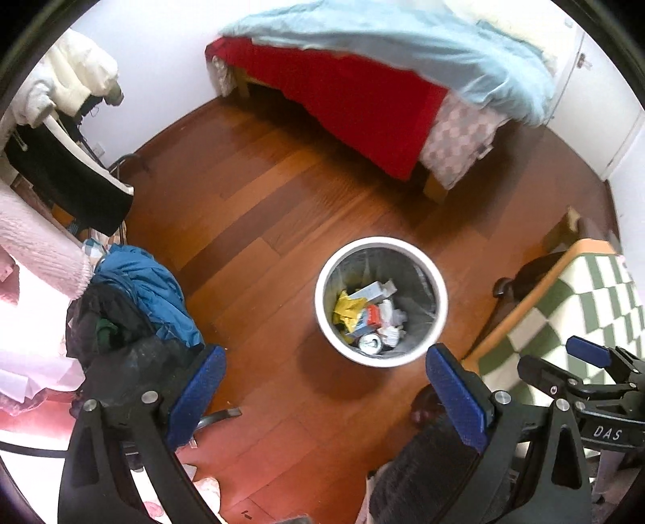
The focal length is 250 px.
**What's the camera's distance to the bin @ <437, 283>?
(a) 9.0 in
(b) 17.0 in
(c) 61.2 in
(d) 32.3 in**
b

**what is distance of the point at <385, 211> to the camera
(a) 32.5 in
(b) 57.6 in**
a

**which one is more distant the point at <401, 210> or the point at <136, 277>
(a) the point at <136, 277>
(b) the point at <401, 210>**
b

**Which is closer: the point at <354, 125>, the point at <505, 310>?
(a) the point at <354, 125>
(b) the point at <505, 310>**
b

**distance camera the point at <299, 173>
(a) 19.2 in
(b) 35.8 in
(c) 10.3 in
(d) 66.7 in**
b

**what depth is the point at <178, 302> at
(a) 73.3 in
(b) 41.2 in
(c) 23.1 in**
c

